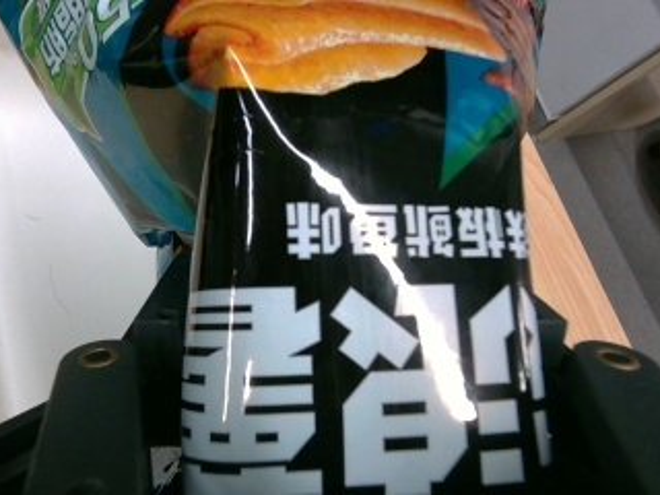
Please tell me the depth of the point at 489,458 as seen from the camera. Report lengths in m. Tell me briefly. Close to 0.063 m.
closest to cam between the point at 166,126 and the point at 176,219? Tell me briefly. Closer: the point at 166,126
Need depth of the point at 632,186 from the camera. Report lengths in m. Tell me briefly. 1.595 m.
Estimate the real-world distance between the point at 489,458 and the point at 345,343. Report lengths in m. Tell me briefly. I get 0.025 m.
